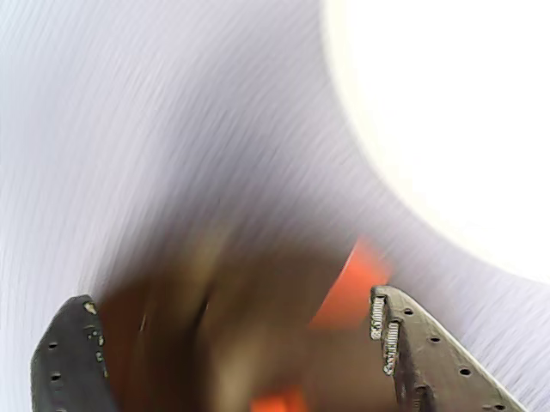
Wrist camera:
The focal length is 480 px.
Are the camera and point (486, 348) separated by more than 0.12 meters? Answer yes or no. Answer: Yes
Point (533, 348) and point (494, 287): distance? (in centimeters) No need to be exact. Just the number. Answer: 4
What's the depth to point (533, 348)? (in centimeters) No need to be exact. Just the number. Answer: 21
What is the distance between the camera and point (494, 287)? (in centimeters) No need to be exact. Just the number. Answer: 21
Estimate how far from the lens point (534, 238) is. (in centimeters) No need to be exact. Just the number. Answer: 20
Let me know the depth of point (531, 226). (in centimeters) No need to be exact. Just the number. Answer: 20
